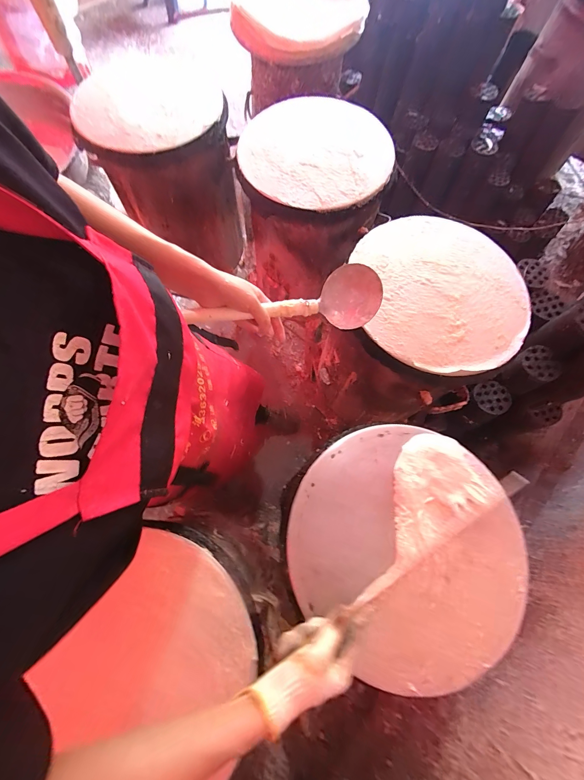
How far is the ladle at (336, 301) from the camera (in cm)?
46.4
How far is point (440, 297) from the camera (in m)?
0.644
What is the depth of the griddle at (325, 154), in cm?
81.7
